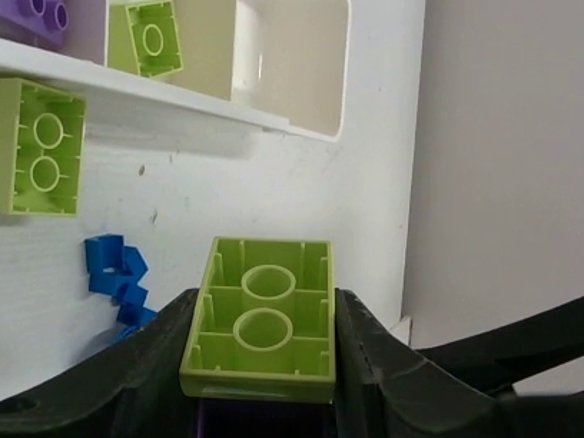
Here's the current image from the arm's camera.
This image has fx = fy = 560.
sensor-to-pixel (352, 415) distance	9.5 cm
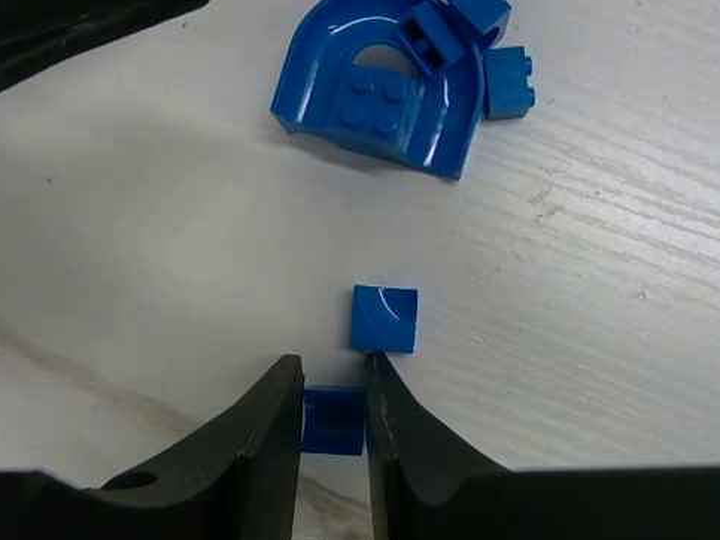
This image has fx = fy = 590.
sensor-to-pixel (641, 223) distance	14.7 cm
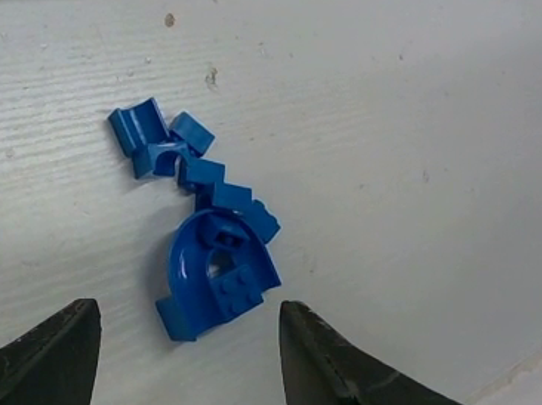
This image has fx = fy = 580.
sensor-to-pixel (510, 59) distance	34.8 cm
